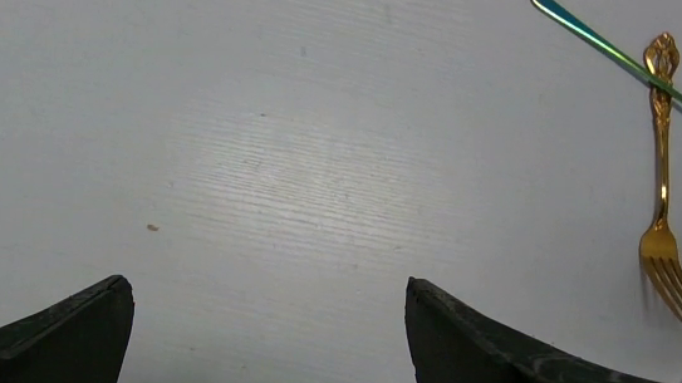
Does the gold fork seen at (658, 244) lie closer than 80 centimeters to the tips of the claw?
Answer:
yes
